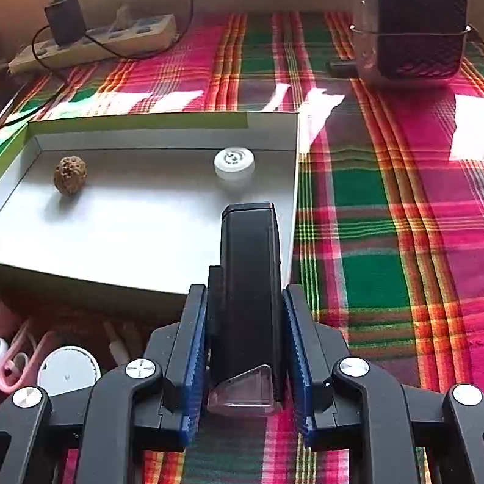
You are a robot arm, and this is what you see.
Please say whether the white bottle cap at x=235, y=163 appears left or right of the walnut in the photo.
A: right
B: left
A
is a 11 millimeters opening between the fingers wide enough for the white bottle cap at x=235, y=163?
A: Yes
B: No
B
